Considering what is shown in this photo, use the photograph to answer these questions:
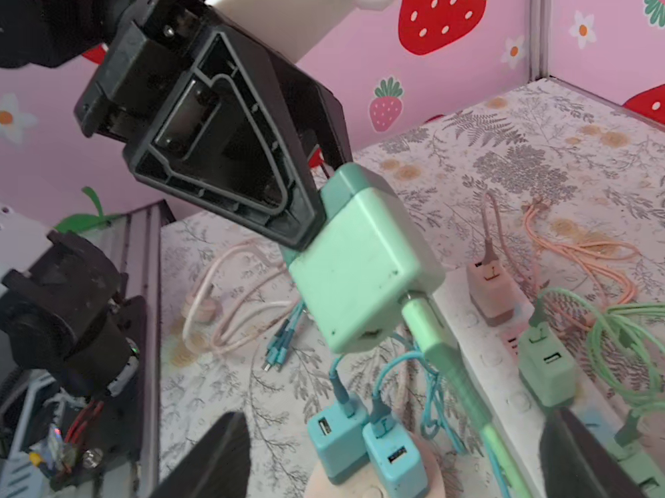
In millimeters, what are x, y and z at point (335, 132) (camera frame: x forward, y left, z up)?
(197, -2, 49)

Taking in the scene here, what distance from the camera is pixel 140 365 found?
20.38 inches

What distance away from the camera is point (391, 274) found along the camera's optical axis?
134mm

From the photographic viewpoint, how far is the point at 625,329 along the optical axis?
385 mm

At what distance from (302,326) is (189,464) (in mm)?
418

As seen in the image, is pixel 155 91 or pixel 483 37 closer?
pixel 155 91

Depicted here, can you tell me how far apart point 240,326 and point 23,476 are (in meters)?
0.207

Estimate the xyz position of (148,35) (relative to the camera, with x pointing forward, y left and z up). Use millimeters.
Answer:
(172, 69, 76)

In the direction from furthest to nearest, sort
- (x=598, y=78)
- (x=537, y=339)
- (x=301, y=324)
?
(x=598, y=78), (x=301, y=324), (x=537, y=339)

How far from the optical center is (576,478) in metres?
0.078

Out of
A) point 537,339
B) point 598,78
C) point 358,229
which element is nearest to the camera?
point 358,229

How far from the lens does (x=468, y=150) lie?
0.660 m

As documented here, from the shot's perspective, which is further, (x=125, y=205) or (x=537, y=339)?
(x=125, y=205)

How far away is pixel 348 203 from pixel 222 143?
0.064m

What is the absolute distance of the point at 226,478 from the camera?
92mm

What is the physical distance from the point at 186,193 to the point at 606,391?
1.183 ft

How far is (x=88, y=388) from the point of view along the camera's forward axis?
1.575 ft

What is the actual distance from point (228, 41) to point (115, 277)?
35.7 centimetres

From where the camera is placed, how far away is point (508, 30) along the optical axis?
0.769 meters

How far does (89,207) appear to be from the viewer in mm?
748

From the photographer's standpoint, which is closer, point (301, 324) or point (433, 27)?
point (301, 324)

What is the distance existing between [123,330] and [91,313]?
122mm

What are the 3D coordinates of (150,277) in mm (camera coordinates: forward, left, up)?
(634, 230, -29)
